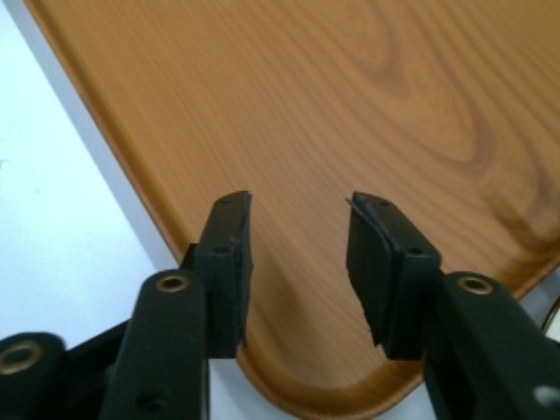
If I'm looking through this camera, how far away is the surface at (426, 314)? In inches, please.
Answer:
roughly 3.0in
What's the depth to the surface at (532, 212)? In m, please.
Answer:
roughly 0.157m
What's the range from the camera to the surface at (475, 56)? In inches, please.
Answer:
roughly 7.1in
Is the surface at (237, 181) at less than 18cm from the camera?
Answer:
yes
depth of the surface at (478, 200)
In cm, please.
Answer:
roughly 15.6cm
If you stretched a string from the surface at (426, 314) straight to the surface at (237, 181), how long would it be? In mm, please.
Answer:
roughly 89mm
